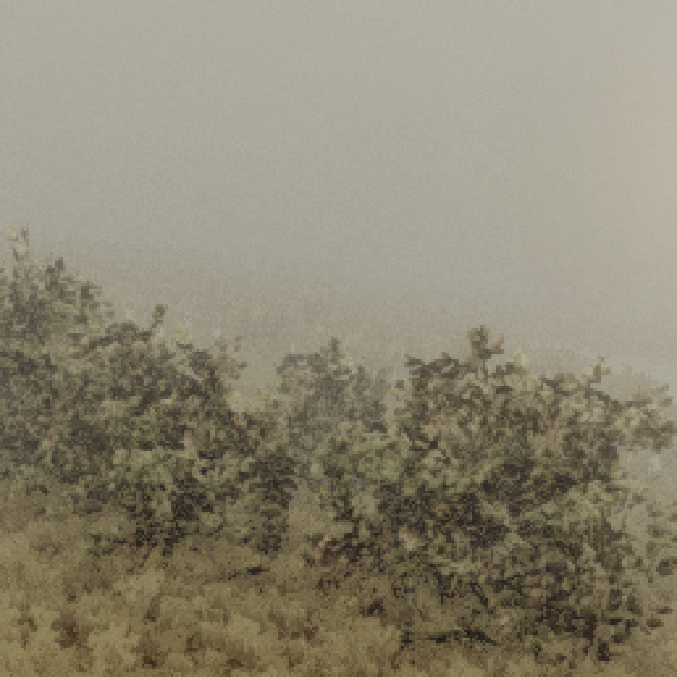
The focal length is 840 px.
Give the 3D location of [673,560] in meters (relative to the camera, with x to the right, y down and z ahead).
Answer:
(3.88, 2.61, 9.47)

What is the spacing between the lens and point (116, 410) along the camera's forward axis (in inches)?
418

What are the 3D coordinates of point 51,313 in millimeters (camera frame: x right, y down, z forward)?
(-3866, -255, 11471)

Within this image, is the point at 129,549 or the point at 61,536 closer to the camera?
the point at 129,549

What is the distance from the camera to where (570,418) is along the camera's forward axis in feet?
30.6

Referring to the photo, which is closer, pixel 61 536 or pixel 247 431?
pixel 247 431

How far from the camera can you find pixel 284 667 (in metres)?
7.84

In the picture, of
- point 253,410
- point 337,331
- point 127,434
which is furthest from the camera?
point 337,331

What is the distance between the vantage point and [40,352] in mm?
10770

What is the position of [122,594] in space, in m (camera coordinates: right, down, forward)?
(-2.43, 2.89, 9.04)

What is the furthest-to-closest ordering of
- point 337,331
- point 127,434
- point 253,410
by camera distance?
1. point 337,331
2. point 127,434
3. point 253,410

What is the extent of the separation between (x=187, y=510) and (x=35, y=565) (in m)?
1.89

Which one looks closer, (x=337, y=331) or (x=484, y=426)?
(x=484, y=426)

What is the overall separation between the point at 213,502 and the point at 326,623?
1952mm

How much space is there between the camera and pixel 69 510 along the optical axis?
1050cm

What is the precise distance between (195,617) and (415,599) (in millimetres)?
2757

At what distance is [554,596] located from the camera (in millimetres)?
9314

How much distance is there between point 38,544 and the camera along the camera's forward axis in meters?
10.3
